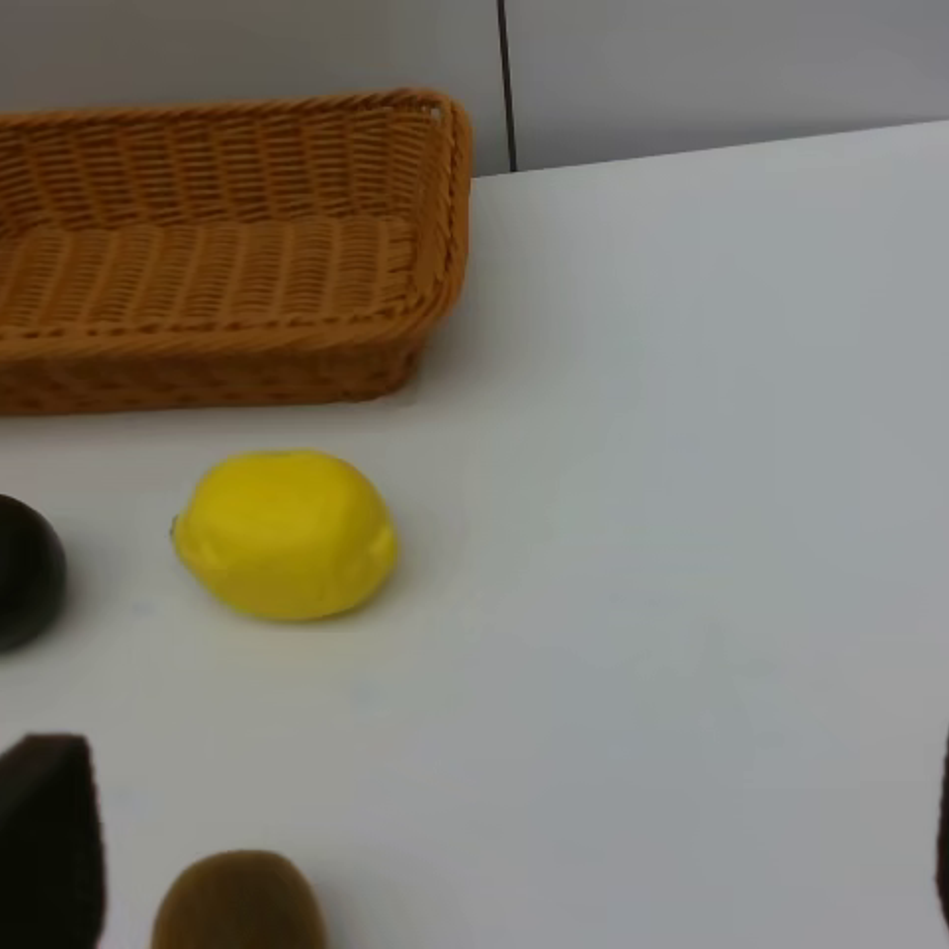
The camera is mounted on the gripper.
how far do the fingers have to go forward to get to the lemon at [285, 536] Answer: 295 millimetres
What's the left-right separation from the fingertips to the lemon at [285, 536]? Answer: left: 73 millimetres
